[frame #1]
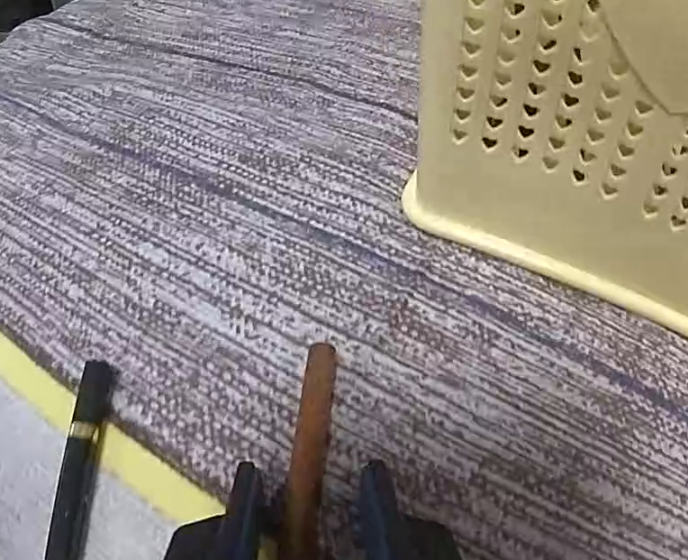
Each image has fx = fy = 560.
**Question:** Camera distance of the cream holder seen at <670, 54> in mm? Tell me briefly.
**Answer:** Maybe 99 mm.

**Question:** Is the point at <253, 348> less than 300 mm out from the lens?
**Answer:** yes

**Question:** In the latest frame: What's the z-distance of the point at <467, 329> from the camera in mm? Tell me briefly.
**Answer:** Close to 153 mm.

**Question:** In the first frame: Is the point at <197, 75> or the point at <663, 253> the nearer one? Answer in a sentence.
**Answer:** The point at <663, 253> is closer to the camera.

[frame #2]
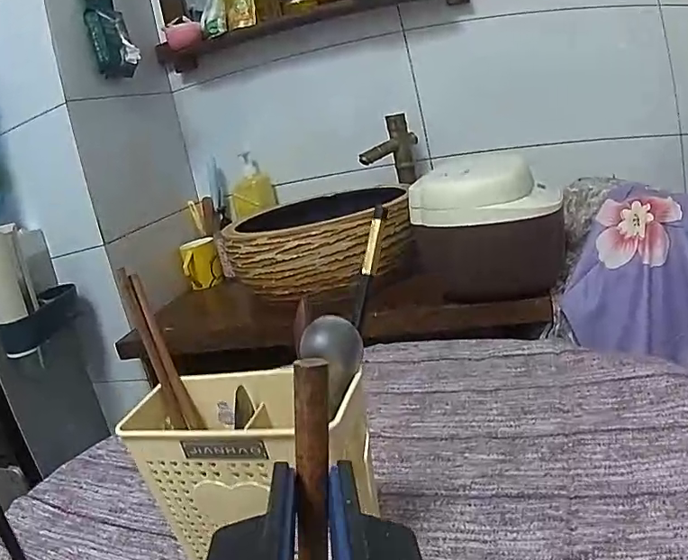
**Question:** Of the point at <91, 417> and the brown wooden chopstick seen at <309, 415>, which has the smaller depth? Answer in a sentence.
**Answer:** The brown wooden chopstick seen at <309, 415> is closest.

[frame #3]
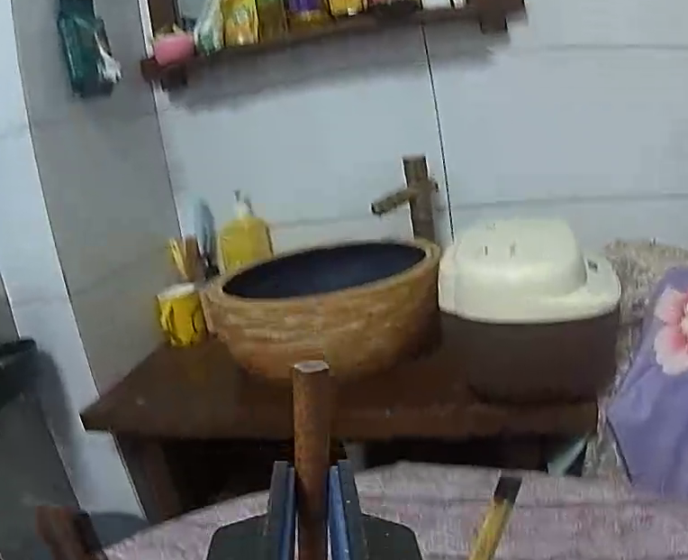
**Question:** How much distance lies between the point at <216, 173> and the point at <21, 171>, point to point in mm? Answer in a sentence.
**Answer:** I get 444 mm.

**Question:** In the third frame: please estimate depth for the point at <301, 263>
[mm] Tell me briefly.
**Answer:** 1034 mm, roughly.

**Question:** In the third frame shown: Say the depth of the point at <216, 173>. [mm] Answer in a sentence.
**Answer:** I'd estimate 1153 mm.

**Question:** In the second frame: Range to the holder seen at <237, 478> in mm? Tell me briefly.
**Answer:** 287 mm from the camera.

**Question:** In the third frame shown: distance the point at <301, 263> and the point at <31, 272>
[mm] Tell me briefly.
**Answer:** approx 494 mm

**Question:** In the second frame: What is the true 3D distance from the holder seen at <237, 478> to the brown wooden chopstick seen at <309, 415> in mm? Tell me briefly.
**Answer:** Roughly 197 mm.

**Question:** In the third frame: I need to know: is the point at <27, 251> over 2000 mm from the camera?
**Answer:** no

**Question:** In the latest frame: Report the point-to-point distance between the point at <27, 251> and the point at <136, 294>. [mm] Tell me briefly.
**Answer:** About 247 mm apart.

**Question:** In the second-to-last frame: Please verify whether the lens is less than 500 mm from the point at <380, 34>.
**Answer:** no

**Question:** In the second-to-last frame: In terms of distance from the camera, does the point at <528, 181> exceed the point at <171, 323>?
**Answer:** no

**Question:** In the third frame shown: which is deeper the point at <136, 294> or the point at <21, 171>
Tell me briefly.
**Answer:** Farther: the point at <136, 294>

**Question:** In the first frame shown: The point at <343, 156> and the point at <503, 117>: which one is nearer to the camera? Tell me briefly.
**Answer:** The point at <503, 117>, it seems.

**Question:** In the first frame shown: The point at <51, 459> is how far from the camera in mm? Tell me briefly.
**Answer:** Looks like 126 mm.

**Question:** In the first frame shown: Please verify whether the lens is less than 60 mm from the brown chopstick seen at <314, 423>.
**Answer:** no

